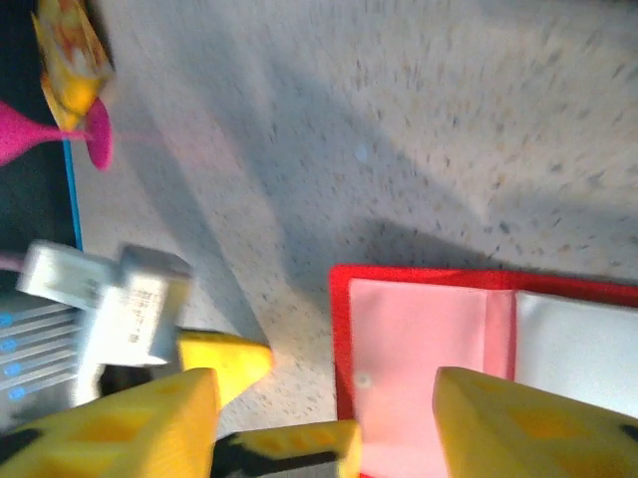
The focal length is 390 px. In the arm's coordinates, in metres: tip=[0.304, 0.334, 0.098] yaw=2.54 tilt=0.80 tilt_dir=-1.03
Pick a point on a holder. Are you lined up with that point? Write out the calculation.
Holder: at (419, 339)
Going straight down, the gripper lands at: (468, 307)
Offset right in the image: about -0.018 m
Offset up in the image: about -0.016 m
Image right, in the arm's axes = (cos(yaw), sin(yaw)) = (cos(2.54), sin(2.54)) = (-0.824, 0.566)
Image up, in the arm's axes = (-sin(yaw), cos(yaw)) = (-0.566, -0.824)
Move = offset right * image right + offset up * image up = -0.018 * (-0.824, 0.566) + (-0.016) * (-0.566, -0.824) = (0.024, 0.003) m
New position = tip + move = (0.304, 0.334) + (0.024, 0.003) = (0.328, 0.337) m
Length of the move = sqrt(0.024^2 + 0.003^2) = 0.024 m
Lined up (within 0.02 m)? 0.024 >= 0.02, so no
